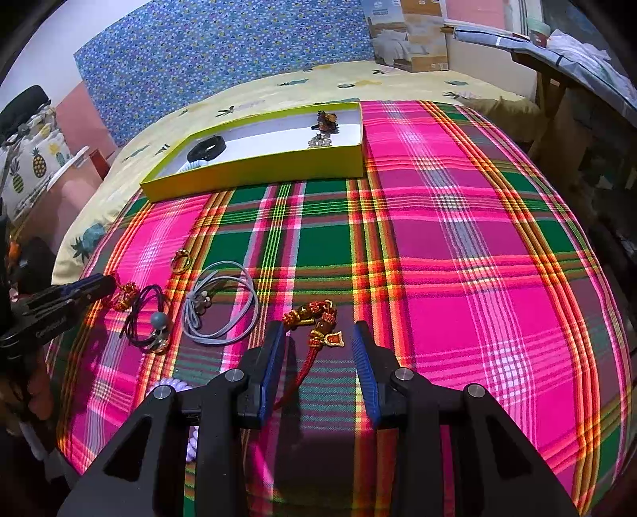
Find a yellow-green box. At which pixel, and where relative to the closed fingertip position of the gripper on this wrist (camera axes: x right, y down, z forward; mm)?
(255,171), offset (-61, -129, 91)

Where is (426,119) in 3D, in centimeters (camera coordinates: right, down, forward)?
(16.1, -21.7, 28.7)

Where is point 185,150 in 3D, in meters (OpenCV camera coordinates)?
(-0.216, -0.191, 0.327)

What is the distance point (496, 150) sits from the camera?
0.728ft

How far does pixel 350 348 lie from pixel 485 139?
0.322 metres

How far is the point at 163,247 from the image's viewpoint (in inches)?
7.99

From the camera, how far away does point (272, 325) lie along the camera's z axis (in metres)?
0.111

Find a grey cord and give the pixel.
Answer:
(219, 306)

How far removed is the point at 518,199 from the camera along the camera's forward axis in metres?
0.168

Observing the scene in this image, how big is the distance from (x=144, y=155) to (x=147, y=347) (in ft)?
2.976

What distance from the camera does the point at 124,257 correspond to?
21.0 cm

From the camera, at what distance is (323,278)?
0.155m

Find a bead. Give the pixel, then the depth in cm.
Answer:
(155,320), 13.6 cm

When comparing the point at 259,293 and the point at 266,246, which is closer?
the point at 259,293

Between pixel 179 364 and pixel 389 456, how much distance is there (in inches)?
5.18

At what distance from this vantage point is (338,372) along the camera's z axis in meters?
0.117

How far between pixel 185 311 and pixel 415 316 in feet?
0.472

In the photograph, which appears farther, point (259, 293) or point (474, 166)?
point (474, 166)

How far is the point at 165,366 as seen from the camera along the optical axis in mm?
130

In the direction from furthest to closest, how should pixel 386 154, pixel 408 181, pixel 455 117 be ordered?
pixel 455 117, pixel 386 154, pixel 408 181

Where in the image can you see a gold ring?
(181, 261)

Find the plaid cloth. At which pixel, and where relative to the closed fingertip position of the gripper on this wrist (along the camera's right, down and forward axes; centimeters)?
(458, 259), offset (9.4, -4.2, 1.6)
